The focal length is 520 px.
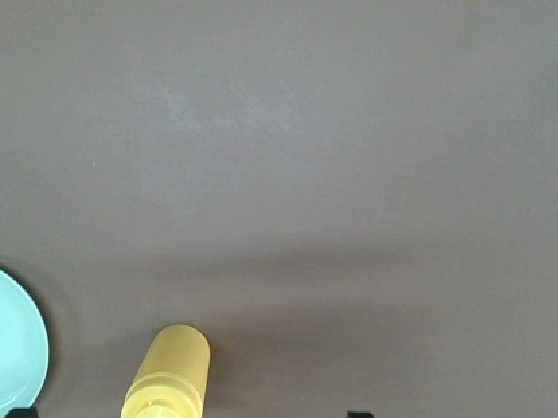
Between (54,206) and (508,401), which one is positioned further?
(508,401)

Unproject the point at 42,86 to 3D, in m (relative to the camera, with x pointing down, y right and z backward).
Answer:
(-0.127, -0.245, -0.524)

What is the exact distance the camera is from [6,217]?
0.530 m

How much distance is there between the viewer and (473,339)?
1.890ft

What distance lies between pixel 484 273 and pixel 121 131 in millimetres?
412

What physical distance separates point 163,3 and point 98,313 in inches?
13.06

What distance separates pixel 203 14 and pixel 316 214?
0.772ft

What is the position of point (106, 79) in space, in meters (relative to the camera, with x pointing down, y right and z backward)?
(-0.133, -0.178, -0.529)

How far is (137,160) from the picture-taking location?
0.536 meters

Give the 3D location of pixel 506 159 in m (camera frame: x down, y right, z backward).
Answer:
(-0.051, 0.235, -0.566)

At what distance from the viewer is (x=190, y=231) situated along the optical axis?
1.789ft

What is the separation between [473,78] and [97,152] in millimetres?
396

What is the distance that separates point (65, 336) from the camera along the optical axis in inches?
21.38

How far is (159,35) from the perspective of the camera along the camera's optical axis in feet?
1.738

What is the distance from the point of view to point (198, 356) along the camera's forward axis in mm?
484

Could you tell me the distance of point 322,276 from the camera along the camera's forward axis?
0.559 metres

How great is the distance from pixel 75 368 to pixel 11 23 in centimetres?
37.2

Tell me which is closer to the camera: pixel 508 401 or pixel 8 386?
pixel 8 386

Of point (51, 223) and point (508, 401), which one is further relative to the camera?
point (508, 401)

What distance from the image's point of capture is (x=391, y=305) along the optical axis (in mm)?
566

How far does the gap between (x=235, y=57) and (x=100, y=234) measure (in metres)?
0.233
